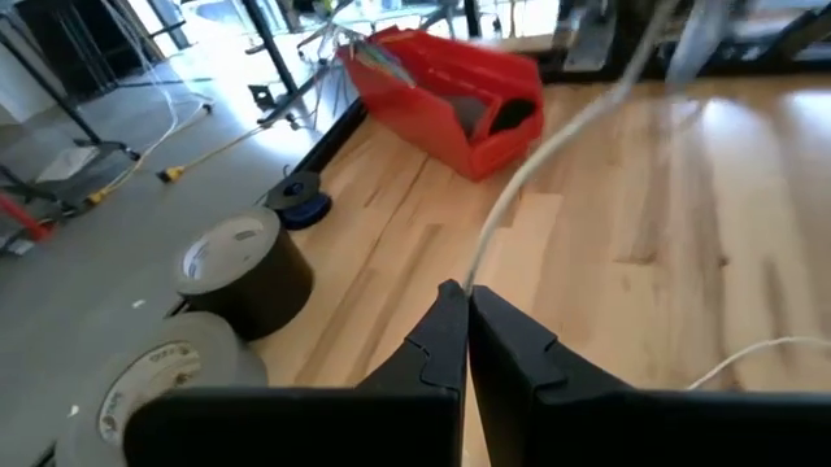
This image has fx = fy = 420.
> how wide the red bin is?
Looks like 0.141 meters.
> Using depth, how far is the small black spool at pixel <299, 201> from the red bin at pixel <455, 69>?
Looks like 0.255 meters.
